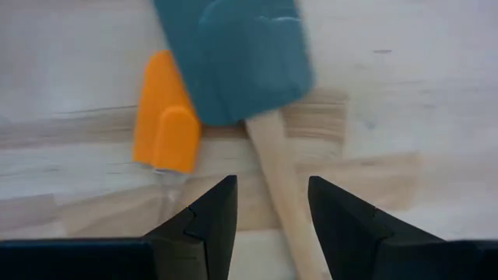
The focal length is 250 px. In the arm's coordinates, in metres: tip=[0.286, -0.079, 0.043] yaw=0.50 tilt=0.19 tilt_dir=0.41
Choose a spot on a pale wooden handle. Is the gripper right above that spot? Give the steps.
Pale wooden handle: pixel (282, 187)
Where the gripper would land: (258, 156)
Offset right in the picture ~ 0.014 m
Offset up in the picture ~ -0.022 m
Picture right, in the arm's axes = (cos(yaw), sin(yaw)) = (cos(0.50), sin(0.50)) = (0.878, 0.479)
Picture up, in the arm's axes = (-sin(yaw), cos(yaw)) = (-0.479, 0.878)
Move = offset right * picture right + offset up * picture up = 0.014 * (0.878, 0.479) + (-0.022) * (-0.479, 0.878) = (0.023, -0.013) m
Target = tip + move = (0.286, -0.079) + (0.023, -0.013) = (0.309, -0.092) m
Length of the move = sqrt(0.023**2 + (-0.013)**2) = 0.026 m
Lined up (within 0.02 m)? 0.026 >= 0.02, so no
